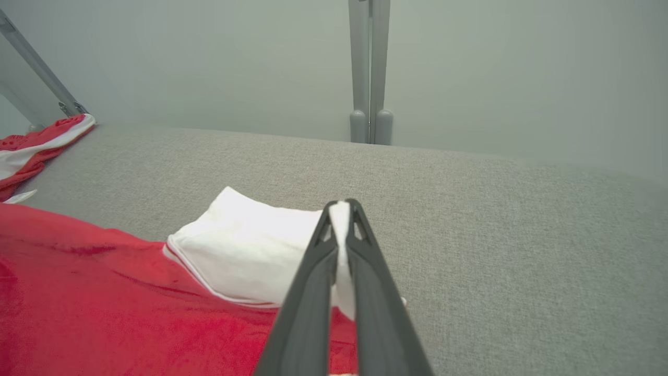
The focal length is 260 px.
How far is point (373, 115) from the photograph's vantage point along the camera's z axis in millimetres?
637

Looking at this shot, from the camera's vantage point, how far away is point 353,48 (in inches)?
20.75

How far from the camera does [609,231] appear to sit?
233mm

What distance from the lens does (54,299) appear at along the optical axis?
0.21m

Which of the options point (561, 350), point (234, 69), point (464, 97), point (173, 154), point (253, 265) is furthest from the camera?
point (234, 69)

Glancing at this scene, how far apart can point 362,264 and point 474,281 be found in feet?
0.59

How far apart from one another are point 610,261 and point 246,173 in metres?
0.37

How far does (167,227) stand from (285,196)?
0.12 m

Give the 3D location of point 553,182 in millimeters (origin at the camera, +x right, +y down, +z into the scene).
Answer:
(249, -6, 284)

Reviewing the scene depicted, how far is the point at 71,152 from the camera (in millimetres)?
391

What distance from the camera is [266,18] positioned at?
0.52 m

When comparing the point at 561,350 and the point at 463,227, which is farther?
the point at 463,227

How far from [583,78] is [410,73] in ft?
1.05

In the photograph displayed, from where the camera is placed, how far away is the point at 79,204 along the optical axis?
0.30 metres

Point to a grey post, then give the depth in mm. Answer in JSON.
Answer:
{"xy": [360, 72], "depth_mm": 562}

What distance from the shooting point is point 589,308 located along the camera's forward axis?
0.613ft

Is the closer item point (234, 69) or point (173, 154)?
point (173, 154)

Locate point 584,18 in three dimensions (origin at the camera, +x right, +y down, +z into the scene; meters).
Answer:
(0.418, -0.282, 0.401)
